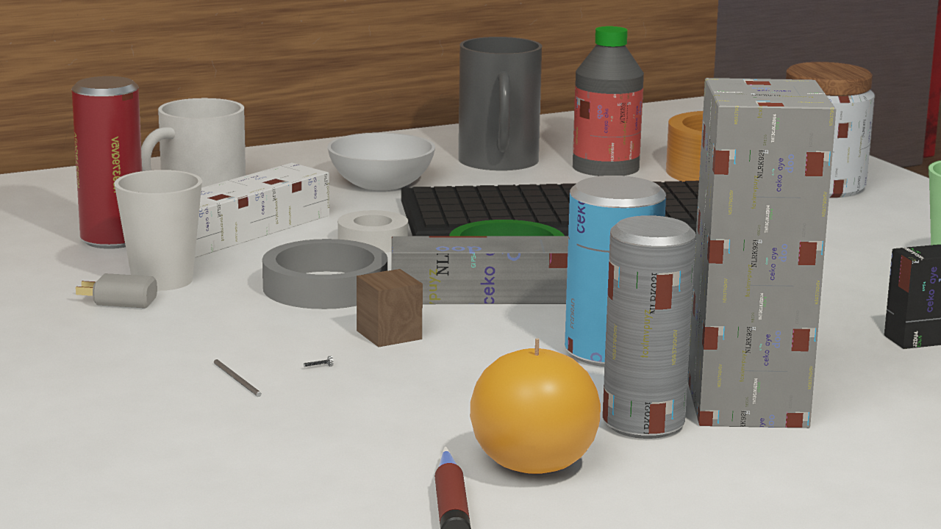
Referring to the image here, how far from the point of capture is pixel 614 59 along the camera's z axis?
1.706 meters

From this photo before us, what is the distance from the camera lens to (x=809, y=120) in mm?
1118

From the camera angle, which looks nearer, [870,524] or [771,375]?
[870,524]

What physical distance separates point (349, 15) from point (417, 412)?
28.97 inches

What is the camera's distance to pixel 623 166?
1.731m

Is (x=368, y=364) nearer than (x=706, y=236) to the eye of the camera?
No

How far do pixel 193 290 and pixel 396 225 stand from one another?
189 mm

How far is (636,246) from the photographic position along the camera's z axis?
1.123m

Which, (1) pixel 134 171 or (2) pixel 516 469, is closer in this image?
(2) pixel 516 469

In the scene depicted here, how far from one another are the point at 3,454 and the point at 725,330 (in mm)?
455

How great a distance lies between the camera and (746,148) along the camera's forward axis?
1124 millimetres

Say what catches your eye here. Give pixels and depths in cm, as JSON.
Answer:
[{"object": "mug", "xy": [200, 139], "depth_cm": 160.3}]

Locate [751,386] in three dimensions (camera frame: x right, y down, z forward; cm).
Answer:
(18.0, 7.8, 117.5)

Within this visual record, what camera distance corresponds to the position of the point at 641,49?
201.1cm

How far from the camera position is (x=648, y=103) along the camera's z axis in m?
2.007

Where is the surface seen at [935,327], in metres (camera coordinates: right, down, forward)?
(0.334, 0.045, 1.321)

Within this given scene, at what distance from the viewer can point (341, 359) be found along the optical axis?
1.284 metres

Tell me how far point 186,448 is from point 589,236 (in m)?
0.310
